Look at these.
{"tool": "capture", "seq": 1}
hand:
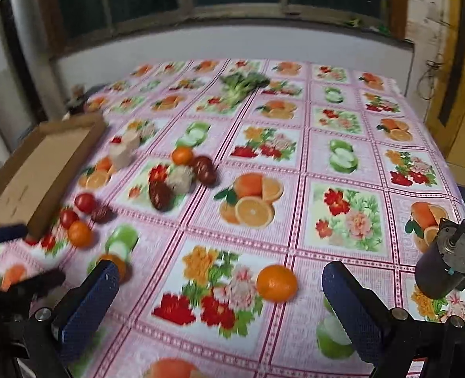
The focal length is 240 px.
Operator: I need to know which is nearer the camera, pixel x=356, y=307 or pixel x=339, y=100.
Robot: Pixel x=356, y=307
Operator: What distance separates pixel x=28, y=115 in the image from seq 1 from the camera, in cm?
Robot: About 151.0 cm
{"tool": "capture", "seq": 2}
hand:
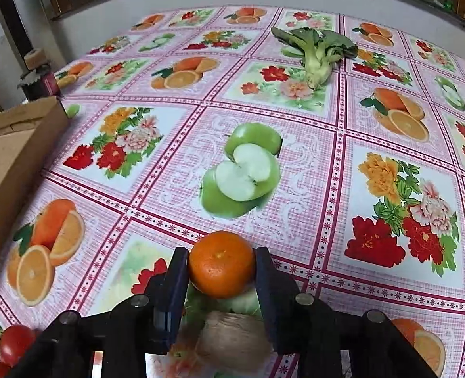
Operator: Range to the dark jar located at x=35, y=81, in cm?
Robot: About 24.1 cm
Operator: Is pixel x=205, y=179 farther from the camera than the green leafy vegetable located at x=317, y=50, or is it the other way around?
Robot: The green leafy vegetable located at x=317, y=50
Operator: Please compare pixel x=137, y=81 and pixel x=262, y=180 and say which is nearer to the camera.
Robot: Pixel x=262, y=180
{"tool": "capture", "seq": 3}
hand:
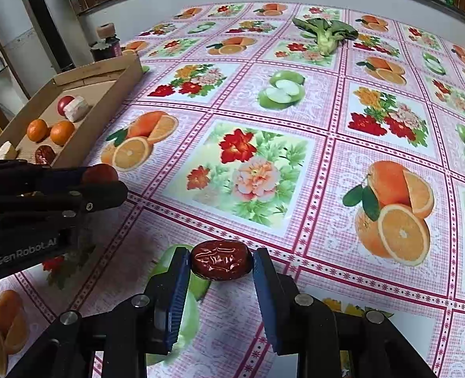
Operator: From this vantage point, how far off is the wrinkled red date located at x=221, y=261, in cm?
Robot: About 11.3 cm
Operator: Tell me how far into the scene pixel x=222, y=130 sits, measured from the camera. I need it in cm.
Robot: About 22.7 cm
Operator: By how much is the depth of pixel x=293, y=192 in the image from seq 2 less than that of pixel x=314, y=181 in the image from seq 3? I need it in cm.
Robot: 2.6 cm
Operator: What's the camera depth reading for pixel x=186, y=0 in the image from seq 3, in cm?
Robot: About 116.8 cm
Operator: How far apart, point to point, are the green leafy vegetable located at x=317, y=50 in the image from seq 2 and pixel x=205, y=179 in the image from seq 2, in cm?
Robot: About 20.5 cm
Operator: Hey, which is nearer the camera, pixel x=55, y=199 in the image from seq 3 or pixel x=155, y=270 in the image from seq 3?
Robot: Pixel x=55, y=199 in the image from seq 3
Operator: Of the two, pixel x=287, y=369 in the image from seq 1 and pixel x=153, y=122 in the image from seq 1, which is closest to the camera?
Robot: Pixel x=287, y=369 in the image from seq 1
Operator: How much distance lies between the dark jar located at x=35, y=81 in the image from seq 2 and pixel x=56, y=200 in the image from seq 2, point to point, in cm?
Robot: About 22.6 cm
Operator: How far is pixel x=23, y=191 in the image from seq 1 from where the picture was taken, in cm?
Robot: About 32.9 cm
